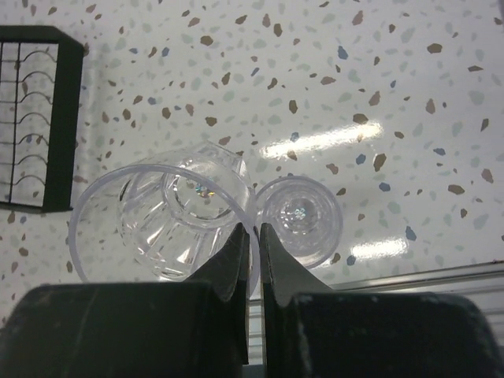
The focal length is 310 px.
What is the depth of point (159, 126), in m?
0.50
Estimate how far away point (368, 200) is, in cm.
43.9
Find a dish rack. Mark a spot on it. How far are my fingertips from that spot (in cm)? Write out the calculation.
Where the fingertips would meet: at (255, 231), depth ≈ 14.9 cm
Dish rack: at (41, 59), depth ≈ 53.9 cm
Forward = object depth − fingertip depth = 53.9 − 14.9 = 39.0 cm
Right of the fingertips ≈ -38.1 cm
Down from the fingertips ≈ -25.5 cm
Distance = √(forward² + right² + down²) = √(39.0² + (-38.1)² + (-25.5)²) = 60.2 cm
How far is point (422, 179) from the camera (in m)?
0.43
